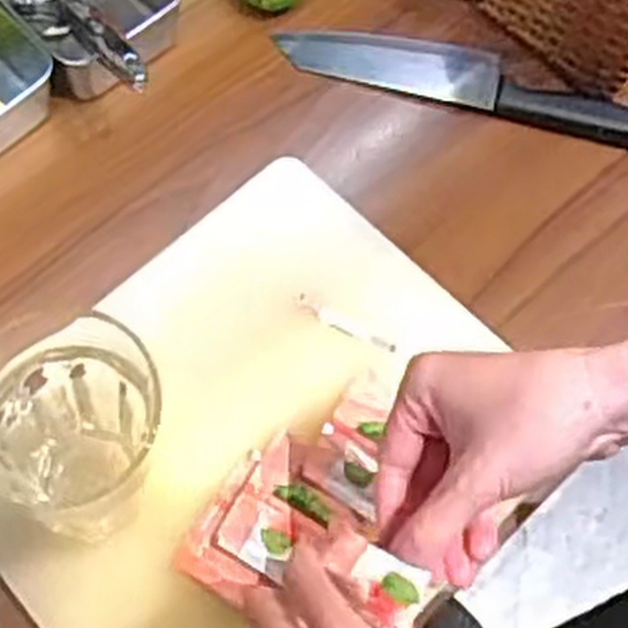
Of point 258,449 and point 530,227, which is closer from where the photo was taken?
point 258,449

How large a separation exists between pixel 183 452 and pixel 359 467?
0.100 metres

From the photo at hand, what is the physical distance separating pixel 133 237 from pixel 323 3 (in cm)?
22.3

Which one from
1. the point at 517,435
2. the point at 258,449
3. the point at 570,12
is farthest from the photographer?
the point at 570,12

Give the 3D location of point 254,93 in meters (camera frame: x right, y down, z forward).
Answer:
(-0.041, -0.153, 0.692)

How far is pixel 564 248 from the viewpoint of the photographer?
674 mm

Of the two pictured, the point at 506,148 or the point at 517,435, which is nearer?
the point at 517,435

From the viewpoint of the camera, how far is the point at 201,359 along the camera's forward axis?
24.03 inches

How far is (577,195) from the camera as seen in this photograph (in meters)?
0.685

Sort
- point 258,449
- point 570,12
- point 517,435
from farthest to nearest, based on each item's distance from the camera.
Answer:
point 570,12 > point 258,449 > point 517,435

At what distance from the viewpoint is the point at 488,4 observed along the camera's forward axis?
2.332ft

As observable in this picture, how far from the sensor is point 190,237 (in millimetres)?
636

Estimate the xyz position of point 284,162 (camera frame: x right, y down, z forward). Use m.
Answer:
(-0.019, -0.099, 0.656)

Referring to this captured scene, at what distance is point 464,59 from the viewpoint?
2.320ft

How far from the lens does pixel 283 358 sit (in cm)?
61.5

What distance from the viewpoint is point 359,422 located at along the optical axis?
0.593 m

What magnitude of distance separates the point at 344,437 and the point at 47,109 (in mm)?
292

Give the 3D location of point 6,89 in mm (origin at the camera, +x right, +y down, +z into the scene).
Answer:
(-216, -156, 678)

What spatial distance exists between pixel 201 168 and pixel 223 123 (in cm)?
3.8

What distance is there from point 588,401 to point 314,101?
0.345 meters

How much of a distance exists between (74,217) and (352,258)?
181mm

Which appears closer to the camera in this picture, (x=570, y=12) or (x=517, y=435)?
(x=517, y=435)

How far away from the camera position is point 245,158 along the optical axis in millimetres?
681
